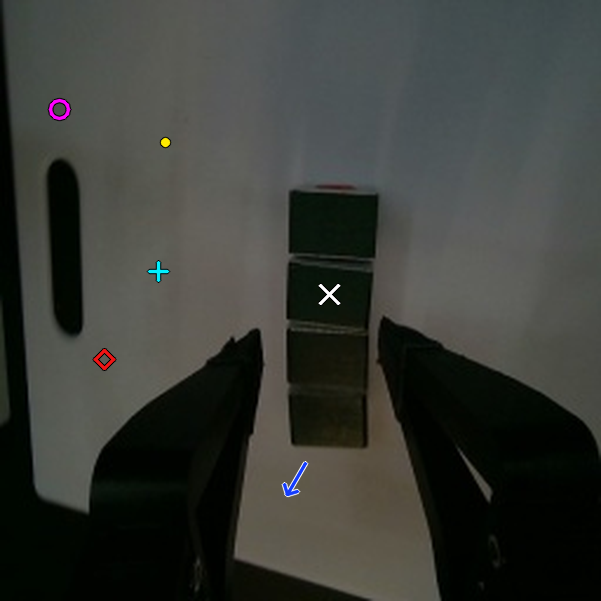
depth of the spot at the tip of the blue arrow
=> 216 mm
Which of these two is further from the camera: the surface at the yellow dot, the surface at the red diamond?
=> The surface at the red diamond
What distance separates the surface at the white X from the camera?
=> 146 mm
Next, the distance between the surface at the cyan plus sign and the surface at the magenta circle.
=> 84 mm
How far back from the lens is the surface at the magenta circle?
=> 198 mm
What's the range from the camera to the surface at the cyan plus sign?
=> 205 mm
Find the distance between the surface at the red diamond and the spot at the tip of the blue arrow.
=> 126 mm
